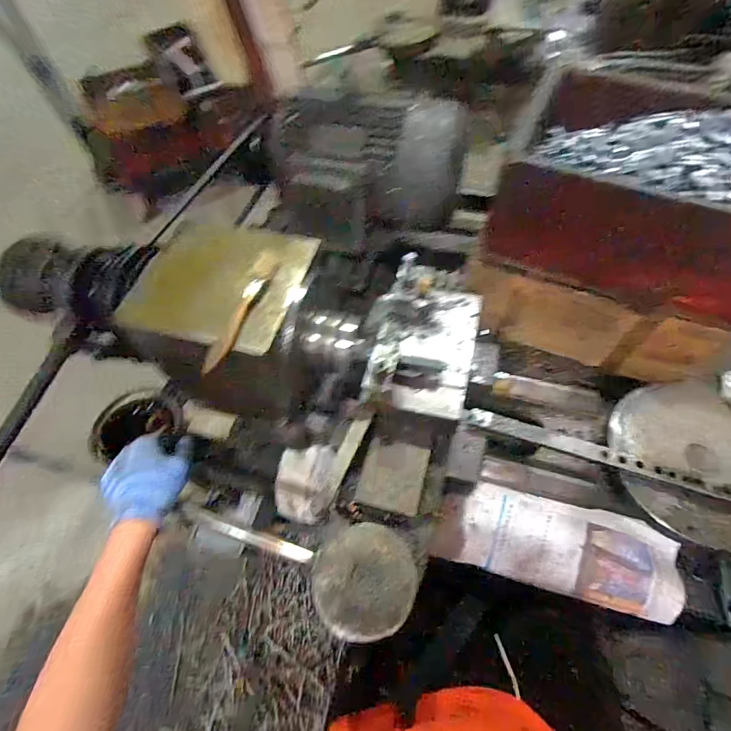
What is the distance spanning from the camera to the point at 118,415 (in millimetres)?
656

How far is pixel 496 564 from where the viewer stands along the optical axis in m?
0.545

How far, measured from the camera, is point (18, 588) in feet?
1.739

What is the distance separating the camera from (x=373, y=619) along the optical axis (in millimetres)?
386

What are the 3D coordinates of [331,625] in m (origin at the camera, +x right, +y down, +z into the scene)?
(-0.032, 0.245, 0.392)

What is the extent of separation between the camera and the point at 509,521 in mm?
557

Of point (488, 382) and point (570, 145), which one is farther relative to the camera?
point (570, 145)

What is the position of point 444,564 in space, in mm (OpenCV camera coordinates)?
(110, 278, 581)

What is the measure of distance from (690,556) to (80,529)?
2.808 ft

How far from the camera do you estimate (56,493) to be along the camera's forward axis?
569 millimetres

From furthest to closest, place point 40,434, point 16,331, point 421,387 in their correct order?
point 16,331 > point 40,434 > point 421,387

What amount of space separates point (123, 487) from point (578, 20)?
4.294 ft

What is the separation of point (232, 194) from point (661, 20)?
99.5 cm

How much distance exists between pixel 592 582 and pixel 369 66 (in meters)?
1.237

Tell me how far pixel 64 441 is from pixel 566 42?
1.309 meters

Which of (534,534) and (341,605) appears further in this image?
(534,534)

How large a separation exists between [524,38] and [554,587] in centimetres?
116.6

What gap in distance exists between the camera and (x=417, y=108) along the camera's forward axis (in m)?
0.633

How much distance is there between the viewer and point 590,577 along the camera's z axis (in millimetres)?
527

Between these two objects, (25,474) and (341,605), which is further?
(25,474)

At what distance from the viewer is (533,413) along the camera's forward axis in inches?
21.70

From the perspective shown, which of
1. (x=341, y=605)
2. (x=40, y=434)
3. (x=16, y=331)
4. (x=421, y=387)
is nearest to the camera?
(x=341, y=605)

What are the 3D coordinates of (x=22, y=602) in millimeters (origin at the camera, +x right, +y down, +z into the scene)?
(-443, 306, 538)
